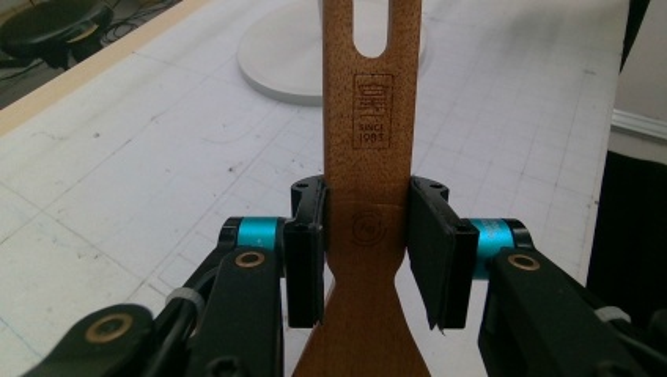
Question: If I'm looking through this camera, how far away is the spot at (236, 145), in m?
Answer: Roughly 0.301 m from the viewpoint.

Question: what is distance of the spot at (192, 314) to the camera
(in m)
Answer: Roughly 0.060 m.

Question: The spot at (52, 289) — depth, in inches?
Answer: It's roughly 9.0 in from the lens.

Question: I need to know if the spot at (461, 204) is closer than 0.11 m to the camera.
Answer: no

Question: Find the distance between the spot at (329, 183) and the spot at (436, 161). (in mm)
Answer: I'd say 196 mm.

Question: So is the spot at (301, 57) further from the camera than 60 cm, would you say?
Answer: no

